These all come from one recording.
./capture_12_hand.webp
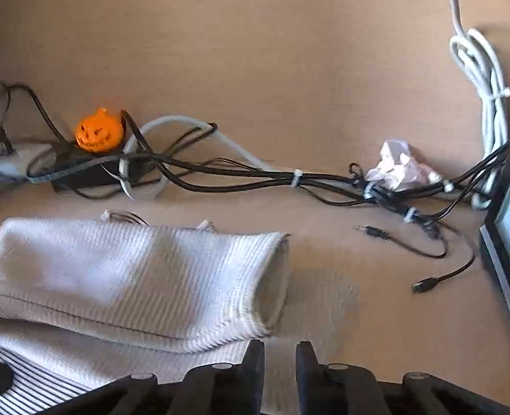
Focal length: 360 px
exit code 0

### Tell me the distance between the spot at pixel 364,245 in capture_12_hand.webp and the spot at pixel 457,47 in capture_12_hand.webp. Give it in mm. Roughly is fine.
A straight line from the spot at pixel 364,245 in capture_12_hand.webp to the spot at pixel 457,47 in capture_12_hand.webp would be 215 mm long.

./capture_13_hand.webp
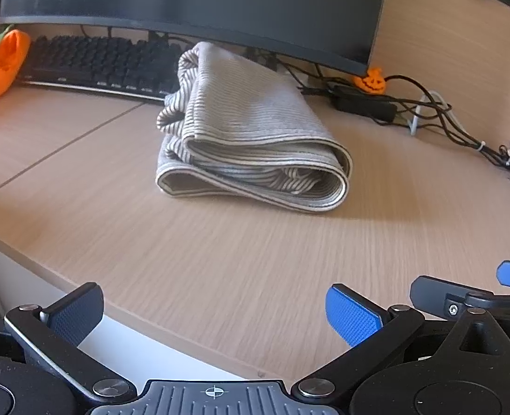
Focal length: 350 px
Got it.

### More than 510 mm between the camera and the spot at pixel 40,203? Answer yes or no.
No.

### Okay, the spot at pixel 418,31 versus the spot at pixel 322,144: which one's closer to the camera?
Out of the spot at pixel 418,31 and the spot at pixel 322,144, closest to the camera is the spot at pixel 322,144.

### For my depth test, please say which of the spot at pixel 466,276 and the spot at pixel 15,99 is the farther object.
Comparing the spot at pixel 15,99 and the spot at pixel 466,276, the more distant object is the spot at pixel 15,99.

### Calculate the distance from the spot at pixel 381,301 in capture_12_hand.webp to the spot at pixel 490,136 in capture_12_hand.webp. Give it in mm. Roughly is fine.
The straight-line distance between the spot at pixel 381,301 in capture_12_hand.webp and the spot at pixel 490,136 in capture_12_hand.webp is 210 mm.

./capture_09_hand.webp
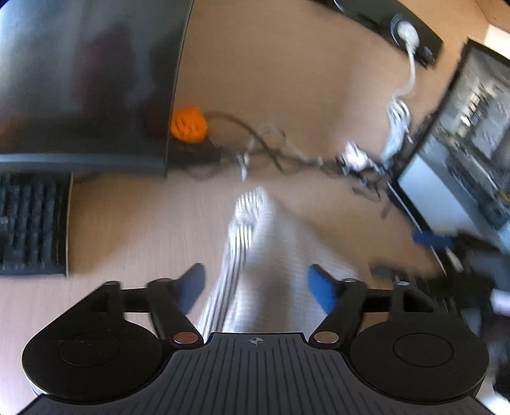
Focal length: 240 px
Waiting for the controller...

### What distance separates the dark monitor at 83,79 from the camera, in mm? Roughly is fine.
The dark monitor at 83,79 lies at roughly 133 mm from the camera.

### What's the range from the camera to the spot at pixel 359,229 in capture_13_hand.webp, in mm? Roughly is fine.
The estimated depth of the spot at pixel 359,229 in capture_13_hand.webp from the camera is 306 mm.

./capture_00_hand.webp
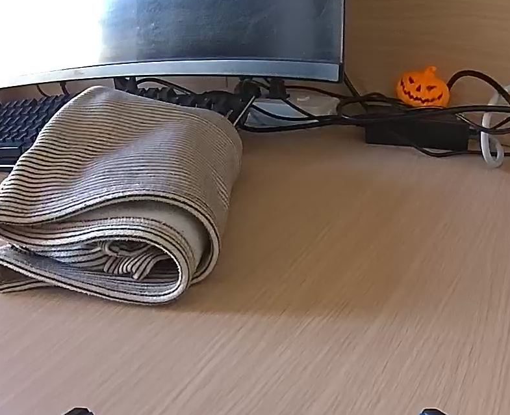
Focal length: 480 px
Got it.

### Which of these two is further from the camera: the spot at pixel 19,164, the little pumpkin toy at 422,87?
Of the spot at pixel 19,164 and the little pumpkin toy at 422,87, the one sitting further away is the little pumpkin toy at 422,87.

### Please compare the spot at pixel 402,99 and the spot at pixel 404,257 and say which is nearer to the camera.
Between the spot at pixel 402,99 and the spot at pixel 404,257, the one closer to the camera is the spot at pixel 404,257.

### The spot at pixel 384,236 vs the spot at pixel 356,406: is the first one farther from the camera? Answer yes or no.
Yes.

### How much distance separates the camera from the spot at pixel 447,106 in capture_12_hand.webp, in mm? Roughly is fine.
The spot at pixel 447,106 in capture_12_hand.webp is at a depth of 334 mm.

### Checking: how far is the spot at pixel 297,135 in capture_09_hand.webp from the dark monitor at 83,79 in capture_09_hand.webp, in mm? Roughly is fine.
A string stretched from the spot at pixel 297,135 in capture_09_hand.webp to the dark monitor at 83,79 in capture_09_hand.webp would measure 375 mm.

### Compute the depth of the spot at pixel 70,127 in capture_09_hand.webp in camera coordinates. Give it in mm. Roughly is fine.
The spot at pixel 70,127 in capture_09_hand.webp appears at a camera distance of 154 mm.

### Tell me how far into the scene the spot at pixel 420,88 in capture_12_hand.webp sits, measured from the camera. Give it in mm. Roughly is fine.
From the look of it, the spot at pixel 420,88 in capture_12_hand.webp is 333 mm from the camera.

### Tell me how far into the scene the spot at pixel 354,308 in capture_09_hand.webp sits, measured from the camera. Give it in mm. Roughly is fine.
The estimated depth of the spot at pixel 354,308 in capture_09_hand.webp from the camera is 74 mm.

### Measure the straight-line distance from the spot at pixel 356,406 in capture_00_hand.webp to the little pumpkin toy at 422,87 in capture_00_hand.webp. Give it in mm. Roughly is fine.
The actual distance between the spot at pixel 356,406 in capture_00_hand.webp and the little pumpkin toy at 422,87 in capture_00_hand.webp is close to 393 mm.

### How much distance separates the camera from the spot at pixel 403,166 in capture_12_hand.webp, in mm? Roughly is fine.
The image puts the spot at pixel 403,166 in capture_12_hand.webp at a depth of 338 mm.

